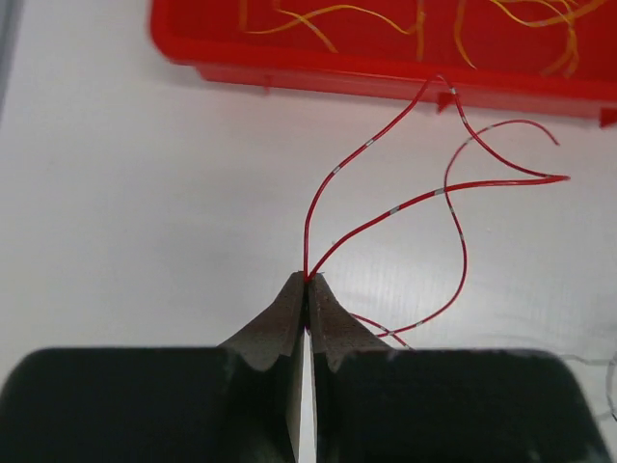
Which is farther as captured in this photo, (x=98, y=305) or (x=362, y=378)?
(x=98, y=305)

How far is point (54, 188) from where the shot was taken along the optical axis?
32.2 cm

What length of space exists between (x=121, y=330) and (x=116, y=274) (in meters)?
0.05

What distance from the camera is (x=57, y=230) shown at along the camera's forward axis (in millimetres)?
321

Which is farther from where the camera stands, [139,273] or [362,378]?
[139,273]

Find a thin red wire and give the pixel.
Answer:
(400, 206)

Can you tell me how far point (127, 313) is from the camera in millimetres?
318

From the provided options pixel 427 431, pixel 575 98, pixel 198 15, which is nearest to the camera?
pixel 427 431

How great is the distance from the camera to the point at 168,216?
0.32 metres

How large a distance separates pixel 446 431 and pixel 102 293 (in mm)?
340

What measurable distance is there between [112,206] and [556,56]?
0.41 metres

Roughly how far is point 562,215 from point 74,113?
0.43 meters

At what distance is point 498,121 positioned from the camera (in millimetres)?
317

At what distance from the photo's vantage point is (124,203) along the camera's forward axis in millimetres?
320

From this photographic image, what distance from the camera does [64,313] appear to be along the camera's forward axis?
0.32 m

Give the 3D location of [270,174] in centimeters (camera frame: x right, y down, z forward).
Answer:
(-2.2, -5.9, 31.9)

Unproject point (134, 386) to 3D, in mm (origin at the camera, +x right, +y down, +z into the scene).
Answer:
(-13, 12, 31)

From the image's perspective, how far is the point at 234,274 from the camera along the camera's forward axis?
0.32 metres
